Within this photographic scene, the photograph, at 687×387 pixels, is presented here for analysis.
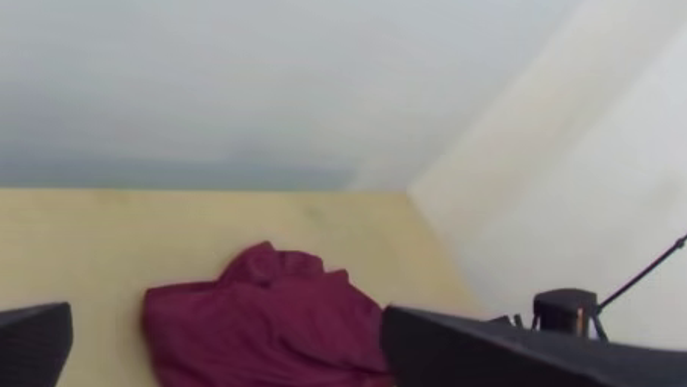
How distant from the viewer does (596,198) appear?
75.76 inches

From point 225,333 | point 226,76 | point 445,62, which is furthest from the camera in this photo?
point 445,62

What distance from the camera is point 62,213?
0.47 metres

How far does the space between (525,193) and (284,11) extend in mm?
1708

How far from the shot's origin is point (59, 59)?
502 millimetres

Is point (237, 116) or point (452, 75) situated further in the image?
point (452, 75)

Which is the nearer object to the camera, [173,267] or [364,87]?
[173,267]

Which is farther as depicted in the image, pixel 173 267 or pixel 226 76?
pixel 226 76

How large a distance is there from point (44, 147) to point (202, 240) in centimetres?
24.6

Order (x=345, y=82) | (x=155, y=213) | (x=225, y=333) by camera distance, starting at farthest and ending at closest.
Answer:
(x=345, y=82)
(x=155, y=213)
(x=225, y=333)

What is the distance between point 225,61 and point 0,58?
290 mm

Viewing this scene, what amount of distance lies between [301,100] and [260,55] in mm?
146

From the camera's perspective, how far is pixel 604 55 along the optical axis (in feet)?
4.61

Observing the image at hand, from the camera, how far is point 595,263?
1934 mm

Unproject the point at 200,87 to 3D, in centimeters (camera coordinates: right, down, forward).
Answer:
(-18.7, -14.2, 66.8)

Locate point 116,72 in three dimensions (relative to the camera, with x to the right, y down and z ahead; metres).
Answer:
(-0.264, -0.145, 0.564)

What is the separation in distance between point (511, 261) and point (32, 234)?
2.03 meters

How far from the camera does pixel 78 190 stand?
19.74 inches

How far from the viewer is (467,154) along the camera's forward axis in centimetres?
139.9

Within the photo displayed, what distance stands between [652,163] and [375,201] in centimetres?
144.4

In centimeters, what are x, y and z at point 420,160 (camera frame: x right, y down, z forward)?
(18.8, -7.9, 125.2)

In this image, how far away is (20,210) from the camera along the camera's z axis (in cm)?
43.6

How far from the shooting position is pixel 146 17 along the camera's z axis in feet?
1.74
